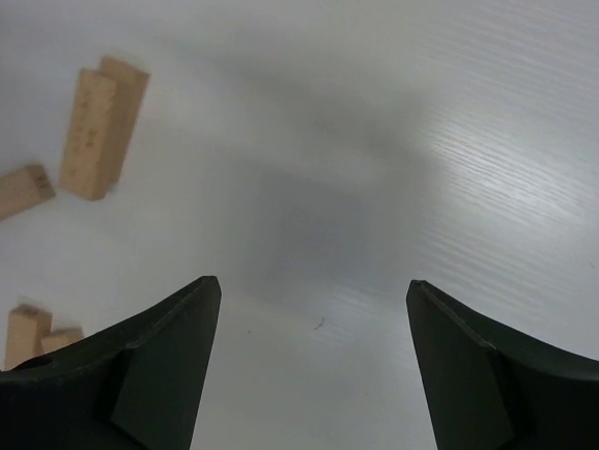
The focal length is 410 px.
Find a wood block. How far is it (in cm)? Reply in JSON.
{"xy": [25, 188], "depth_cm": 27.3}
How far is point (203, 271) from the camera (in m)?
0.274
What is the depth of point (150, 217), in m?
0.274
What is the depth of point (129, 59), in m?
0.254
